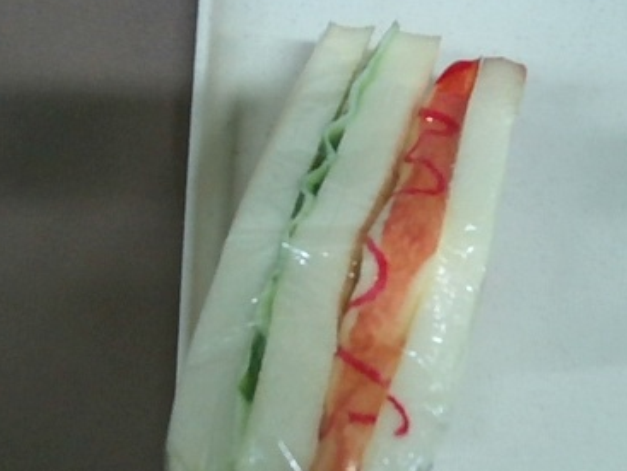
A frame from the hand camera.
Q1. Are the camera and the sandwich at pixel 351,321 separated by more than 200 mm? Yes or no?
A1. No

Q2. Roughly how far is the sandwich at pixel 351,321 from the tray at pixel 612,29 in the actual scene? Tell me briefly.
A2. Around 143 mm.

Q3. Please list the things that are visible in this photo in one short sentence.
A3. The photo shows a wrapped sandwich, a flat white surface beneath it, and a dark grey-brown area on the left.

Q4. Point 258,439 closer than 200 mm to the lens? Yes or no?
A4. Yes

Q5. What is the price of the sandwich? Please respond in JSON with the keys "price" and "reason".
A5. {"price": null, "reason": "The price cannot be determined from the photo, as no price label is visible."}

Q6. For this image, is the tray at pixel 612,29 less than 100 mm away from the camera? Yes or no?
A6. No

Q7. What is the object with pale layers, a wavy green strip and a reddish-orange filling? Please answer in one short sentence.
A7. It is a sandwich in clear plastic wrapping.

